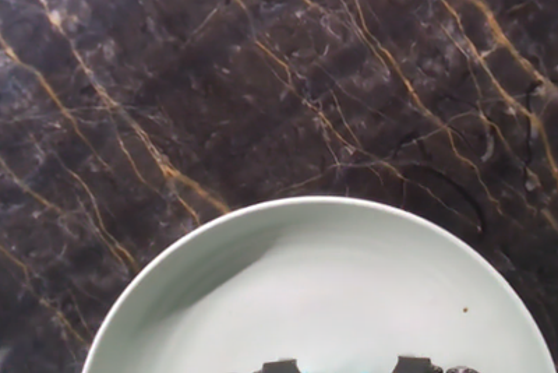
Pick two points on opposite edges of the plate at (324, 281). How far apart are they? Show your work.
Actual size ~ 16.6 cm
Edges: (96, 335), (512, 291)
Apparent size = sqrt((512 - 96)**2 + (335 - 291)**2) = 418 px
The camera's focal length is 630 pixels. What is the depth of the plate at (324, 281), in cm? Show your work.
Distance from the camera = focal length * actual size / apparent size = 630 * 16.6 / 418 = 25.0 cm
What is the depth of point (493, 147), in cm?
28.0
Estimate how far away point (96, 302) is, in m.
0.281
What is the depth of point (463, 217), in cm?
28.1
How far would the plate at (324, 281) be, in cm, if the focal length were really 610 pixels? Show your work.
Distance from the camera = focal length * actual size / apparent size = 610 * 16.6 / 418 = 24.2 cm
